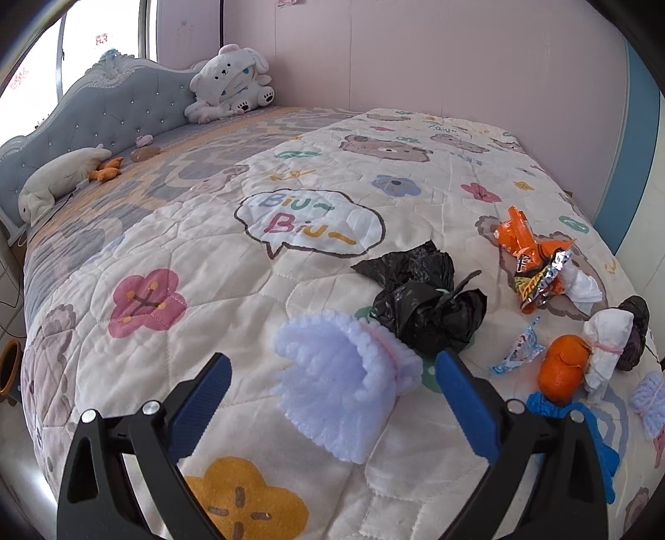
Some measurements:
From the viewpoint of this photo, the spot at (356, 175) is 40.2 cm away.
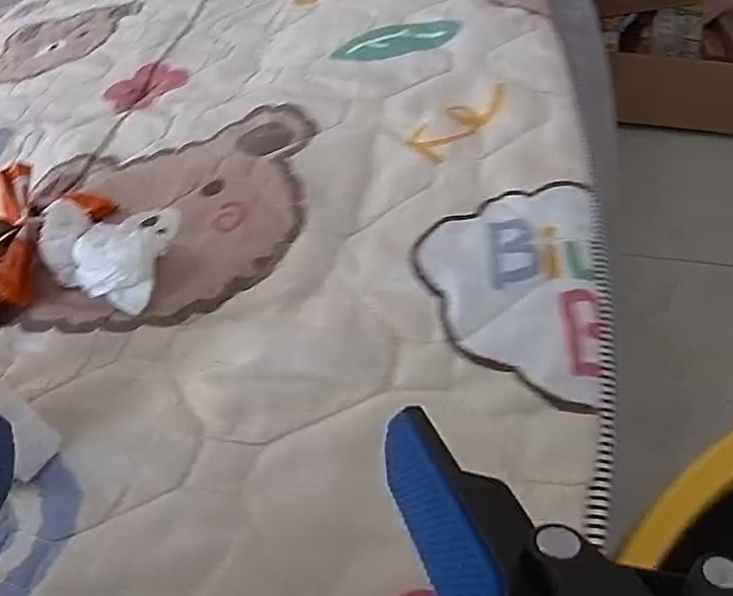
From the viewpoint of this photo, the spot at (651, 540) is 22.8 cm away.
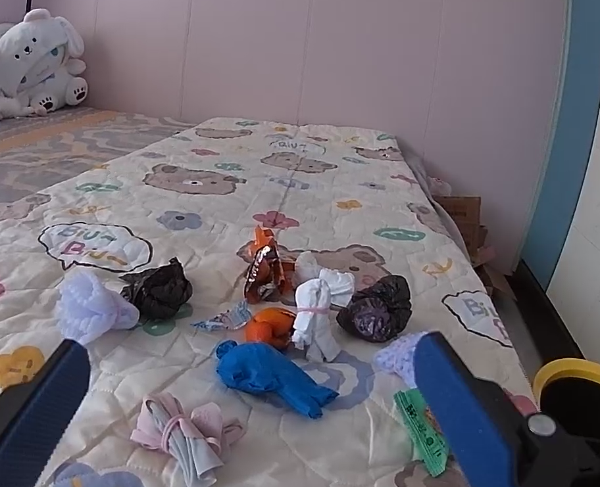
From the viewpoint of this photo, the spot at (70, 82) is 180.7 cm away.
